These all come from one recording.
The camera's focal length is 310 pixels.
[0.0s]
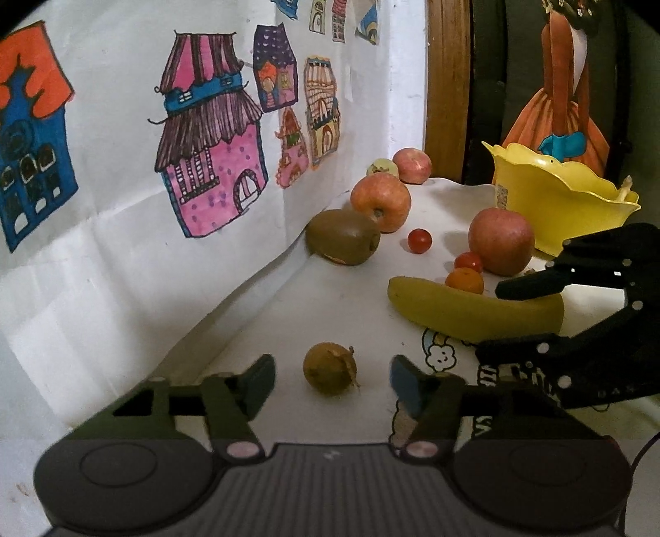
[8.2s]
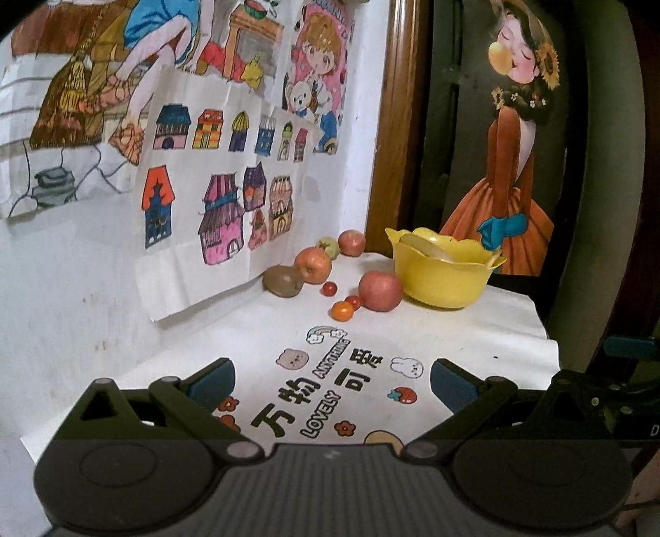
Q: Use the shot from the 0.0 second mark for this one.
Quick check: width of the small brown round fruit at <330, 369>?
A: Approximately 28 millimetres.
